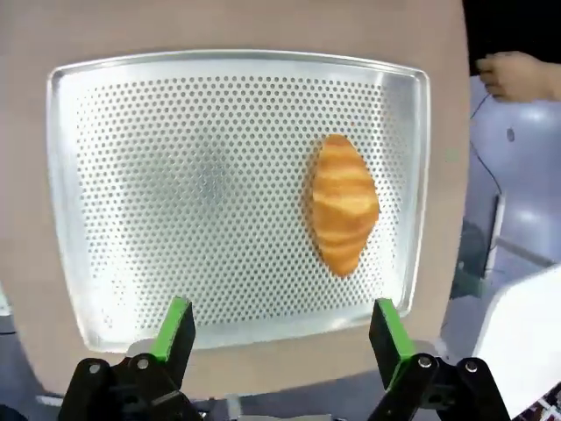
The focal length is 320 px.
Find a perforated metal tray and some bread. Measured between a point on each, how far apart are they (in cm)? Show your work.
Perforated metal tray: at (176, 175), depth ≈ 28.9 cm
Bread: at (342, 204), depth ≈ 28.4 cm
Gap in the image plane ≈ 15.7 cm
Depth gap = 28.9 - 28.4 = 0.5 cm
Distance = sqrt(gap in the image plane^2 + depth gap^2) = sqrt(15.7^2 + 0.5^2) = 15.7 cm
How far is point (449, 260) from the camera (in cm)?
39.6
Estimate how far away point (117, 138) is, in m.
0.268
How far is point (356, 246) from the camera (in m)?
0.306
